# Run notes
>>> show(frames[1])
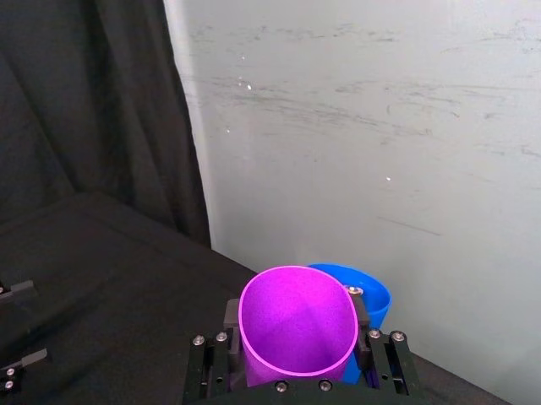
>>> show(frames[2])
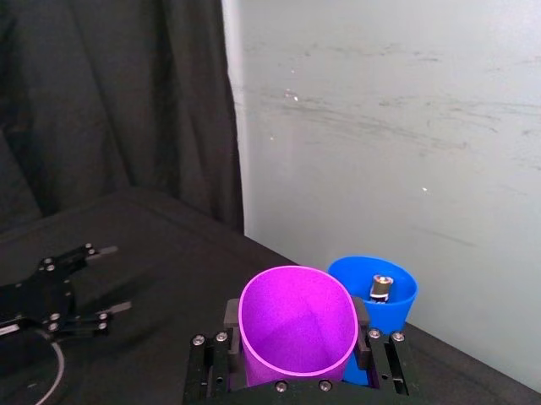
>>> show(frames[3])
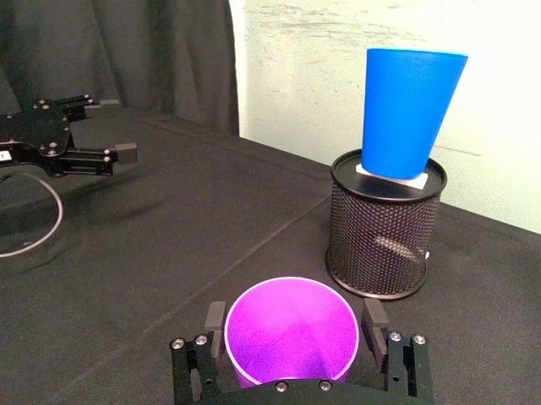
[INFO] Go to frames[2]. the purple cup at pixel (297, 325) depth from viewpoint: 17 centimetres.
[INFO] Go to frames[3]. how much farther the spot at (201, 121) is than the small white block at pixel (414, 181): 67 centimetres.
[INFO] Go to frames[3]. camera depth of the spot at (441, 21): 56 centimetres.
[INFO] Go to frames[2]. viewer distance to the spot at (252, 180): 100 centimetres.
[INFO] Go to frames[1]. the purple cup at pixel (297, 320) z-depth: 17 centimetres.
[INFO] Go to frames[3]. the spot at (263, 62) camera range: 85 centimetres.
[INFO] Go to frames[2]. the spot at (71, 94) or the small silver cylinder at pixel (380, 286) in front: The small silver cylinder at pixel (380, 286).
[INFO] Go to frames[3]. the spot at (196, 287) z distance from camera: 29 centimetres.
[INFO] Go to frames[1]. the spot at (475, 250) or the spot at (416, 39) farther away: The spot at (475, 250).
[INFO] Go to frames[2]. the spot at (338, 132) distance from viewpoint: 73 centimetres.
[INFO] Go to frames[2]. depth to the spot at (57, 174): 71 centimetres.
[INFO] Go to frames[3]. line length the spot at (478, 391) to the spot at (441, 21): 58 centimetres.
